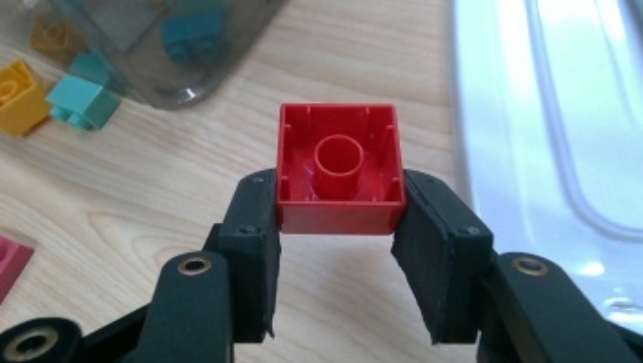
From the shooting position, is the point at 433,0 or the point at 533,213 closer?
the point at 533,213

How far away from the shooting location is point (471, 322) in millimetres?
75

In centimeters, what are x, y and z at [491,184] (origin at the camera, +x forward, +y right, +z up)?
(15.3, 6.5, -0.1)

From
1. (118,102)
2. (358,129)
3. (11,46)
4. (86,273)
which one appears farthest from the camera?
(11,46)

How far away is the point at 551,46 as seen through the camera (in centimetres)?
18.3

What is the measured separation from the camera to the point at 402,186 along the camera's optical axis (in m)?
0.088

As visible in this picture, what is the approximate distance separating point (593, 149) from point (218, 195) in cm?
15.8

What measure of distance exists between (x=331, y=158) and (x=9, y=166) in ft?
0.690

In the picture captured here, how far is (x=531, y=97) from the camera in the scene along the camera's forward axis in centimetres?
17.2

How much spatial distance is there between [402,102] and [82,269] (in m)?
0.166

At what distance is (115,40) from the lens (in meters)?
0.157

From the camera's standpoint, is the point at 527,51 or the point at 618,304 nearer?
the point at 618,304

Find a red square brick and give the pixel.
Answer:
(340,169)

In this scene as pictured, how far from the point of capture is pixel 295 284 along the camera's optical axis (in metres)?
0.157

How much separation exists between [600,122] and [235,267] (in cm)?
16.1

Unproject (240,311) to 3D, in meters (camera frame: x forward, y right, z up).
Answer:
(0.074, -0.015, -0.024)

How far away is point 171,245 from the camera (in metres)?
0.173

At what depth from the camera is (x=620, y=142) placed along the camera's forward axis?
15.8cm
